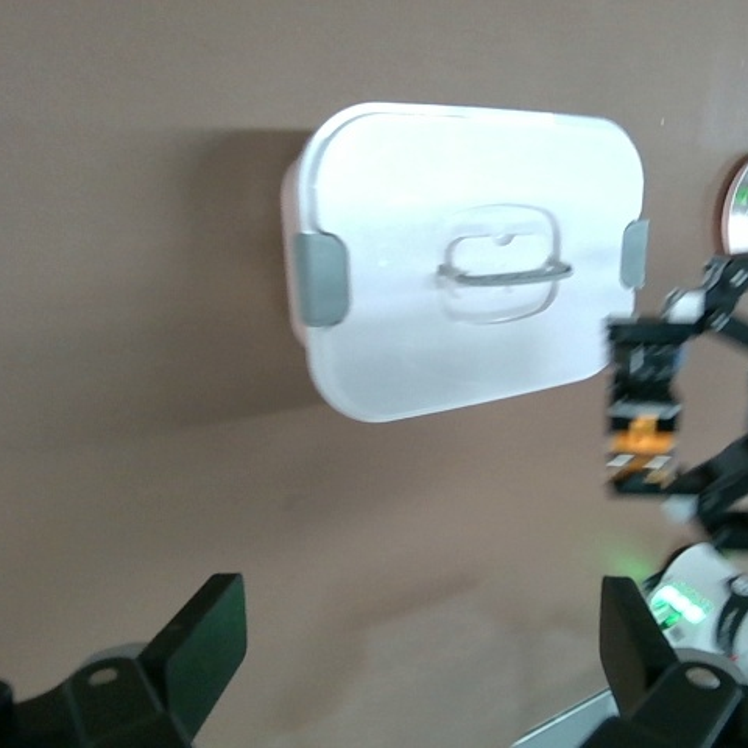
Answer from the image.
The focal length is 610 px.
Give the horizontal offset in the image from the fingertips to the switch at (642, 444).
10.6 centimeters right to line up with the switch at (642, 444).

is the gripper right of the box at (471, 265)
Nope

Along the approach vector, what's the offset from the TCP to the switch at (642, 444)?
About 15.3 centimeters along the axis.

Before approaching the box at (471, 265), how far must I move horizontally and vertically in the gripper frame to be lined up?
The sideways and vertical offset from the gripper's axis to the box at (471, 265) is 1.9 centimeters right and 12.6 centimeters up.

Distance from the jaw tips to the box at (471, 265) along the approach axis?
Still 33.2 centimeters.

